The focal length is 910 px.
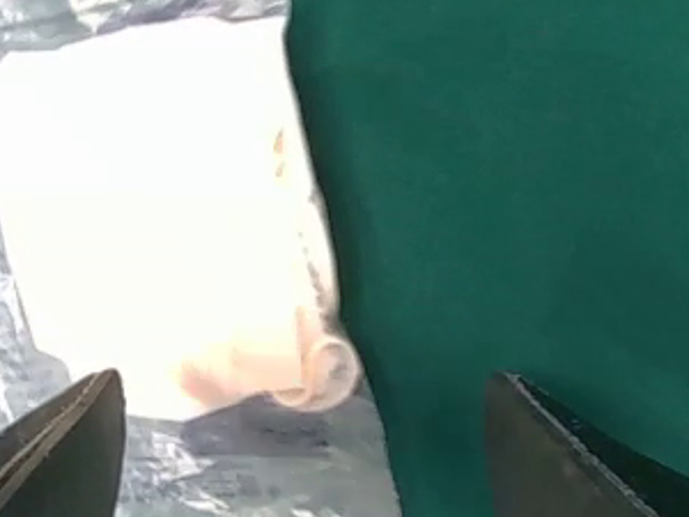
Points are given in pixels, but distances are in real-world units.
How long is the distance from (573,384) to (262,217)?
0.059m

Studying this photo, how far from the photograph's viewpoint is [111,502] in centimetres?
13.8

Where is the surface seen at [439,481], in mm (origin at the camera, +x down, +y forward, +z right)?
(40, 164, 17)

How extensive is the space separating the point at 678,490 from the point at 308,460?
0.087m

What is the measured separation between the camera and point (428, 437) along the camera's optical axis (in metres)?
0.162

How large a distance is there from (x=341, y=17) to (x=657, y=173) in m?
0.055

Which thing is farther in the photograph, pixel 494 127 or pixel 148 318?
pixel 148 318

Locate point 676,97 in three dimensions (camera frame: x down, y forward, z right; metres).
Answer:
(-0.023, 0.134, 0.048)

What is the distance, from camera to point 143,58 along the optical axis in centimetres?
15.2

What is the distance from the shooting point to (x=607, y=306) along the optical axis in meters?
0.146

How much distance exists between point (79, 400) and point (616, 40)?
0.093 meters

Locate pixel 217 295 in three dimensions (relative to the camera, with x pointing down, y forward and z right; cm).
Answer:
(0.7, 16.0, -2.3)

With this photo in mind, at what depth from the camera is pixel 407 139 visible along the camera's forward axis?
14.7 centimetres

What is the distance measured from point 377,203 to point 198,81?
3.6 centimetres

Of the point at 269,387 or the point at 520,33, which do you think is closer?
the point at 520,33

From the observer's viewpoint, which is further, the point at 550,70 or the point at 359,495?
the point at 359,495

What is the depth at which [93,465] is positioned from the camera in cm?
12.8

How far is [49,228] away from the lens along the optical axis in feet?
0.551

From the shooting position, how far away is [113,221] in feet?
0.535

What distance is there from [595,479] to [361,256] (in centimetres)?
6.8

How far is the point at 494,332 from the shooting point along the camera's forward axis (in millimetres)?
153
